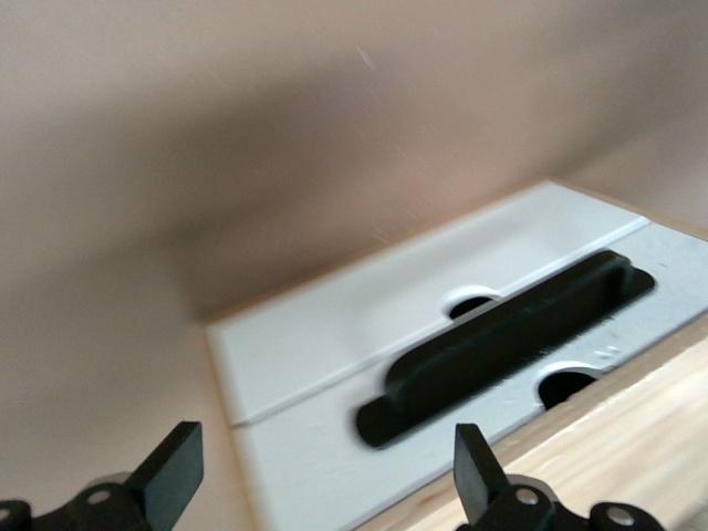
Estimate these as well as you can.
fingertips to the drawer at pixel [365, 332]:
right: 2 centimeters / up: 1 centimeter / forward: 13 centimeters
